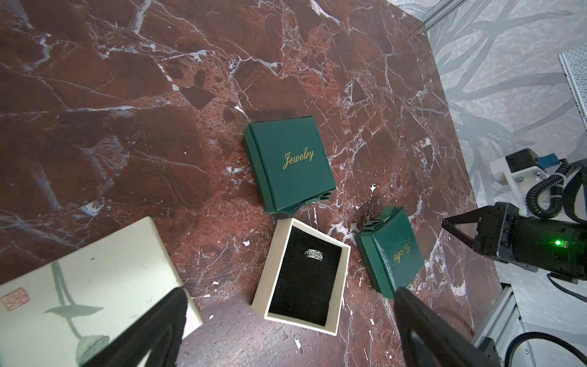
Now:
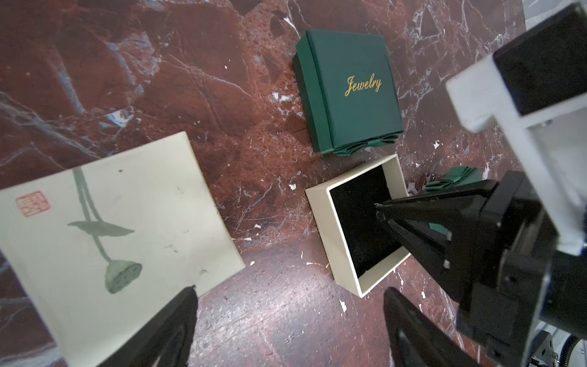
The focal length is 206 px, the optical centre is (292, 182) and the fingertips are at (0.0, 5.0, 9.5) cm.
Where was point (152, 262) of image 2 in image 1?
[118, 333]
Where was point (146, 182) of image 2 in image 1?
[115, 264]
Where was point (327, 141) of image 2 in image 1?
[271, 206]
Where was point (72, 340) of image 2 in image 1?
out of view
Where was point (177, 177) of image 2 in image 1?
[141, 256]
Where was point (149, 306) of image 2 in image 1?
out of view
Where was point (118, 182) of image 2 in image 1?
[90, 268]
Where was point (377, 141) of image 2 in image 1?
[313, 200]
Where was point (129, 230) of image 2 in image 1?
[98, 308]
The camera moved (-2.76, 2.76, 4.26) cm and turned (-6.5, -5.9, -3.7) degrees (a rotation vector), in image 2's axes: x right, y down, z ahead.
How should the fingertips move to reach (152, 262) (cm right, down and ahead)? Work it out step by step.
Same point in image 1: (118, 333)
Lens distortion: small, but non-square pixels can throw off triangulation
Estimated depth ~ 11.0 cm
Right of the camera ~ -7.5 cm
Down from the camera ~ 4.0 cm
From the fingertips = (right, down, depth) - fingertips = (-7.5, 4.0, 11.0) - (0.0, 5.0, 9.5) = (-7.5, -1.0, 1.5) cm
Between the fingers? no
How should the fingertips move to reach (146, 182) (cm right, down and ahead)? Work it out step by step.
Same point in image 1: (115, 264)
Lens distortion: small, but non-square pixels can throw off triangulation
Estimated depth ~ 11.2 cm
Right of the camera = (x - centre x) * depth / focal length = (146 - 292) * 11.2 / 206 = -7.9 cm
Down from the camera = (y - centre y) * depth / focal length = (182 - 182) * 11.2 / 206 = 0.0 cm
From the fingertips = (right, down, depth) - fingertips = (-7.9, 0.0, 11.2) - (0.0, 5.0, 9.5) = (-7.9, -5.0, 1.7) cm
Between the fingers? no
